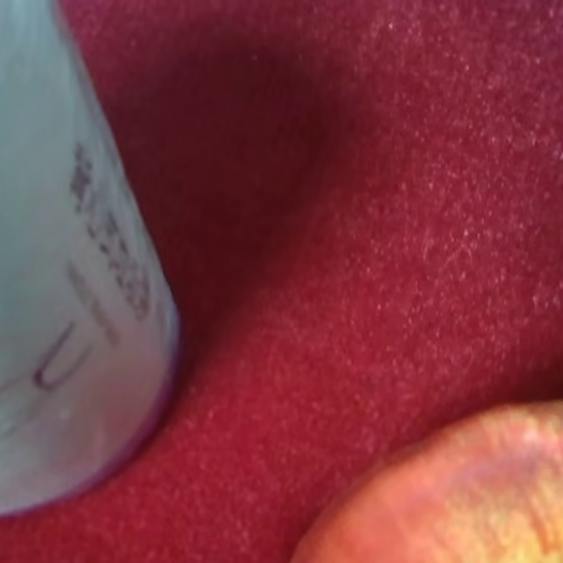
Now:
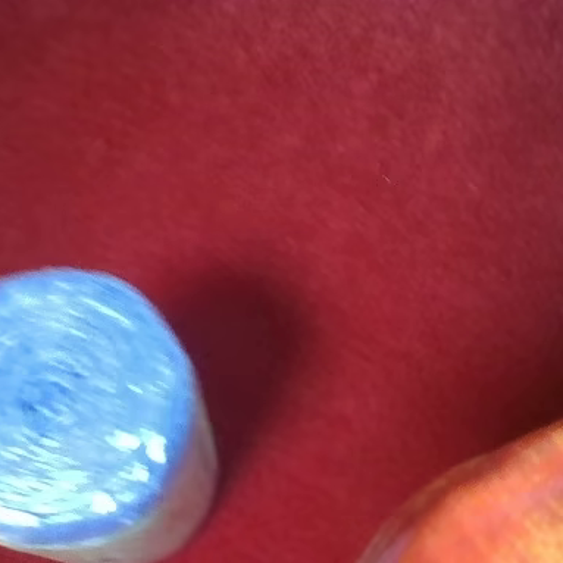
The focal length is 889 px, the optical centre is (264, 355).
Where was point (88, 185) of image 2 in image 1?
out of view
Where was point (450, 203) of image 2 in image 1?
out of view
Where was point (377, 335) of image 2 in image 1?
[426, 69]
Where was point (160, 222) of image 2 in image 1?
out of view
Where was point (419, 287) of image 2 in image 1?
out of view
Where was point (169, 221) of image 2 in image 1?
out of view
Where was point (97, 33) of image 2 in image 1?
out of view
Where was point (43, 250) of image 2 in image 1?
out of view
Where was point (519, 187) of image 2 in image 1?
out of view
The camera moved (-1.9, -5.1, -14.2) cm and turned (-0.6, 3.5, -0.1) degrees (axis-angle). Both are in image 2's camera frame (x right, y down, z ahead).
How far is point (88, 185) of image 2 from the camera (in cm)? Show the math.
In image 1: out of view, so can't triangulate
Depth: about 33.3 cm
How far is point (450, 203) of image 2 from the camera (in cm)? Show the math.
In image 1: out of view, so can't triangulate
Depth: about 33.1 cm
